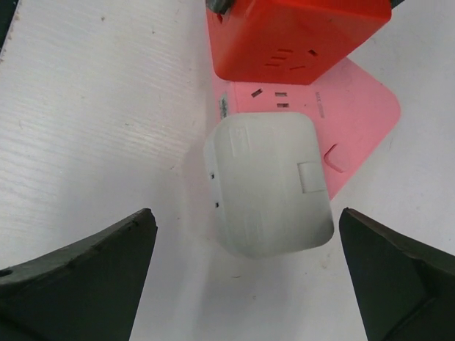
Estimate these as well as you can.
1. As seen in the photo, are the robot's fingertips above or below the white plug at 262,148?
Below.
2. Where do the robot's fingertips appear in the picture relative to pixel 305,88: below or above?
Below.
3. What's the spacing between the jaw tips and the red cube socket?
About 7.8 cm.
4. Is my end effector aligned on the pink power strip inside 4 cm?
No.
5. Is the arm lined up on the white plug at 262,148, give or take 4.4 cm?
Yes.
